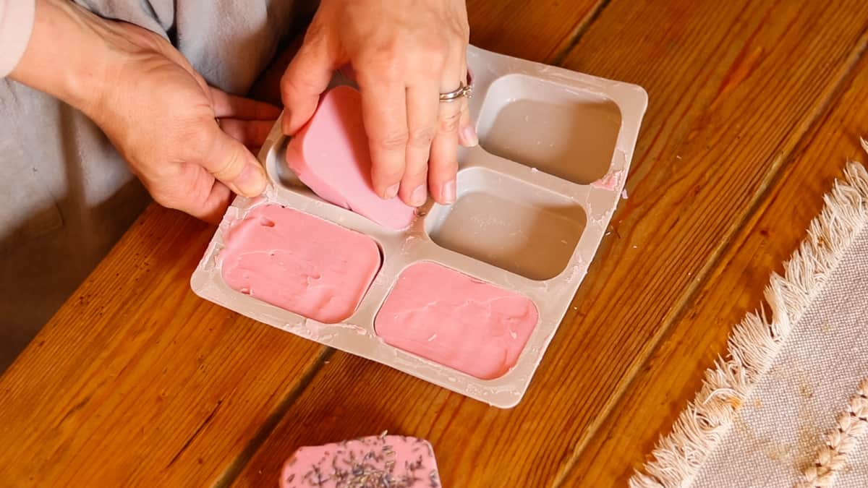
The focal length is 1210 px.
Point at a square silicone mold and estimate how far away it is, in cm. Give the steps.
Position in the image: (490, 217)
Edge pixels: (281, 328), (646, 106)
Apparent size = √((646 − 281)² + (328 − 106)²) = 427 px
Real size ≈ 21.5 cm
Distance = focal length × real size / apparent size = 1210 × 21.5 / 427 = 60.9 cm
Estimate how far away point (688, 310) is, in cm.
58.7
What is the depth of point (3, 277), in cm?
70.3
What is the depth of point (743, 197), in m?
0.61
